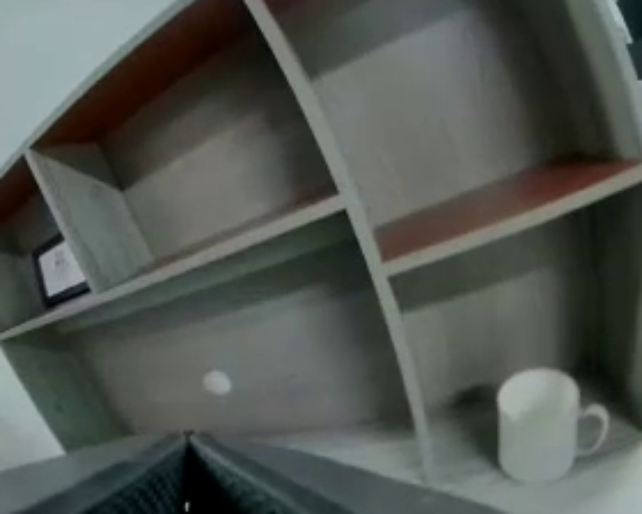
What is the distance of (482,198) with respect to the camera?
376 mm

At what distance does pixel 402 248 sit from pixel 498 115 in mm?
202

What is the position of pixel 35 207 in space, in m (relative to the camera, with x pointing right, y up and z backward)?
(-0.495, 0.095, -0.470)

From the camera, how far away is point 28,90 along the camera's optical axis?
1.355 ft

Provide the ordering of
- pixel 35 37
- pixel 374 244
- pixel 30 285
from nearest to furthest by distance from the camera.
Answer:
pixel 374 244 → pixel 35 37 → pixel 30 285

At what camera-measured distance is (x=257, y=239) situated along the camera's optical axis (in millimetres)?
313

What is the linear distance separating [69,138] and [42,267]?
292 millimetres

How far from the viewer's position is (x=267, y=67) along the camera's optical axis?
15.15 inches

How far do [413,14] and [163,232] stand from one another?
0.421 metres

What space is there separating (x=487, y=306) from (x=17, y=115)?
2.607 feet

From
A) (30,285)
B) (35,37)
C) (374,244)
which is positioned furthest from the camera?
(30,285)

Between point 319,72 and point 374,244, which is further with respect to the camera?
point 319,72

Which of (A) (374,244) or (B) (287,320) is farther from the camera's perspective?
(B) (287,320)

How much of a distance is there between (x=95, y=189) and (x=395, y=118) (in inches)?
15.42

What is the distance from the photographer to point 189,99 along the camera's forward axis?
401mm

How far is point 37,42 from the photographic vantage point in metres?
0.386

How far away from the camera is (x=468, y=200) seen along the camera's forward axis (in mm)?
387

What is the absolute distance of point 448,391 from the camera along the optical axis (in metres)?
0.496

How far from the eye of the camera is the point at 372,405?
0.511 m

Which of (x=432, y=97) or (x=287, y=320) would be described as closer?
(x=432, y=97)

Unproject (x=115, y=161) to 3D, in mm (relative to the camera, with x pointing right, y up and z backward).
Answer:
(-289, 145, -433)

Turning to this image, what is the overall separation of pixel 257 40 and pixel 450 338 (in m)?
0.440

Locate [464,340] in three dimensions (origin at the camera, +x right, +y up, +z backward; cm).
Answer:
(19.2, -10.7, -47.1)
